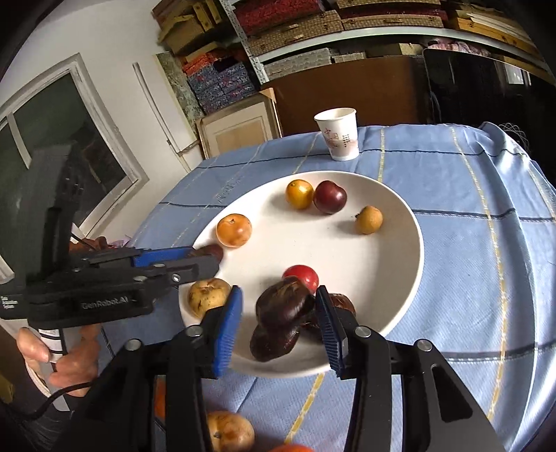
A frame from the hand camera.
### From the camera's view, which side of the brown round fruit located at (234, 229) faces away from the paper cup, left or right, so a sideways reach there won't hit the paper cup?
Left.

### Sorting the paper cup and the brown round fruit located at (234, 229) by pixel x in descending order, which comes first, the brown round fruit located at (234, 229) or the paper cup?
The paper cup.

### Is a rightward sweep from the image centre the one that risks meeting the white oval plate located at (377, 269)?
Yes.

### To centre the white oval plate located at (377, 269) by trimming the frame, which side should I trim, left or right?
Left.

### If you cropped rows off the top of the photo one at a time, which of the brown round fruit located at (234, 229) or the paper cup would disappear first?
The paper cup.

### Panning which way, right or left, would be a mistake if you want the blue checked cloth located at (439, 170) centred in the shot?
Left.

